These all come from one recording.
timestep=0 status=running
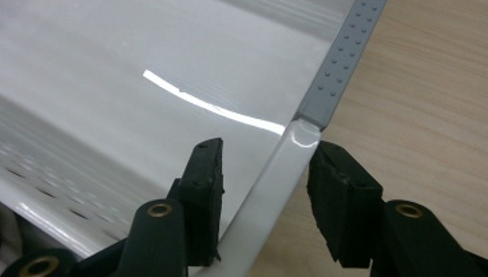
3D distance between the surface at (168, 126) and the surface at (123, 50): 7 cm
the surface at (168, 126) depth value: 19 cm
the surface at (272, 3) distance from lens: 22 cm
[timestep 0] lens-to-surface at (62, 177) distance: 17 cm
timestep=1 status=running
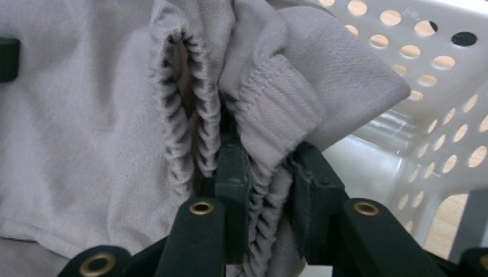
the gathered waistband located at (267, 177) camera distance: 9 cm
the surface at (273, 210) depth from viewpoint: 9 cm
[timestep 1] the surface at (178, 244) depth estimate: 6 cm
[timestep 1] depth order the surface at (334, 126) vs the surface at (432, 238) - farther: the surface at (432, 238)
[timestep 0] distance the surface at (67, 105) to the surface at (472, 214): 26 cm
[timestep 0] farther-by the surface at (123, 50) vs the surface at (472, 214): 5 cm
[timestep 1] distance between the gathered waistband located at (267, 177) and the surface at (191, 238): 4 cm
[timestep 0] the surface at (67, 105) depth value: 19 cm
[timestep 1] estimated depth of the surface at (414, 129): 18 cm
